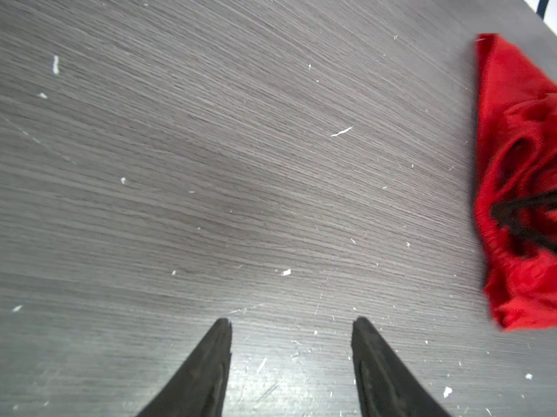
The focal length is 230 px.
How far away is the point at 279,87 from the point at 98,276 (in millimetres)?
164

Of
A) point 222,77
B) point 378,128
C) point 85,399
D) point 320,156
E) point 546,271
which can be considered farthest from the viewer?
point 546,271

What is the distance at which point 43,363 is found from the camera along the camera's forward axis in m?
0.122

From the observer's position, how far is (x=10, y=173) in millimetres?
122

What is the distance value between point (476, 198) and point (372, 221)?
15.2cm

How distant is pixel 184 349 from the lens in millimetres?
143

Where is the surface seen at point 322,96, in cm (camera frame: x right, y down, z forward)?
(3.7, -8.8, 19.2)

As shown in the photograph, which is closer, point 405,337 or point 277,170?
point 277,170

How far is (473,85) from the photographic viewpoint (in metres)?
0.273

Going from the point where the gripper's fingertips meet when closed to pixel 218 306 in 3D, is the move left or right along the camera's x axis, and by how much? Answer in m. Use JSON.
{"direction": "left", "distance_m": 0.041}

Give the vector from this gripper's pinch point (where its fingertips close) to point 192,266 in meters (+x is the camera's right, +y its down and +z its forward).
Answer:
(-0.056, -0.015, 0.053)

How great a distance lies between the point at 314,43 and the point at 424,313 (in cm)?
24.6

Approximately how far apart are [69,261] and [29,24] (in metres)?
0.121

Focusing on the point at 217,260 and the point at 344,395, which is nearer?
the point at 217,260

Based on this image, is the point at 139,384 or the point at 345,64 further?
the point at 345,64

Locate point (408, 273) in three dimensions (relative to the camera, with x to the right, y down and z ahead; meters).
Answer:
(0.119, 0.055, 0.210)

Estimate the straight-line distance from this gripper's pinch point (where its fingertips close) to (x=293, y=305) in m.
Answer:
0.076

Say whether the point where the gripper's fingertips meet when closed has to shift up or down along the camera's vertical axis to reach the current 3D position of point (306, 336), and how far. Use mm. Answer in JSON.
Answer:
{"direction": "down", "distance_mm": 38}

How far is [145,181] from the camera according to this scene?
0.142 metres

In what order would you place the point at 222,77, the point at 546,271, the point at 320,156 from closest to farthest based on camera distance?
the point at 222,77, the point at 320,156, the point at 546,271

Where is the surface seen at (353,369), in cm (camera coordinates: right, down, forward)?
(5.8, 11.6, 18.2)

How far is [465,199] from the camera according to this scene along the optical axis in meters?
0.248

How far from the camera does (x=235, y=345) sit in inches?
6.03

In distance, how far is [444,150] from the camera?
242mm

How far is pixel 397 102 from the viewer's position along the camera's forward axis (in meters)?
0.223

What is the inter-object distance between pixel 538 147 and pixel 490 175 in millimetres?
62

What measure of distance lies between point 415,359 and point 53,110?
307 mm
